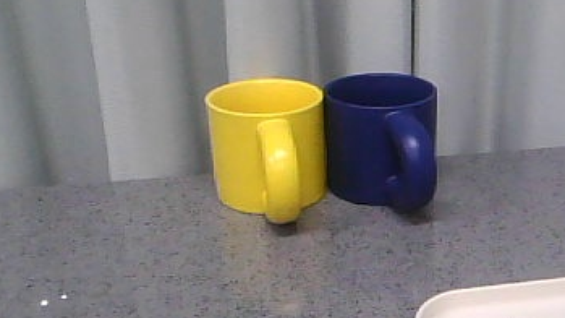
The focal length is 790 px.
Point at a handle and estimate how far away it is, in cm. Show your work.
Pixel: (274, 130)
Opposite edges: (275, 118), (284, 222)
Size in the image = sqrt((284 - 275)**2 + (222 - 118)**2) = 104 px
Actual size ~ 7.4 cm
Distance = focal length * actual size / size in the image = 790 * 7.4 / 104 = 56.2 cm
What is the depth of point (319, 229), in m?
0.58
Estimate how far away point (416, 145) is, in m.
0.56
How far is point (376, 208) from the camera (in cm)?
61.2
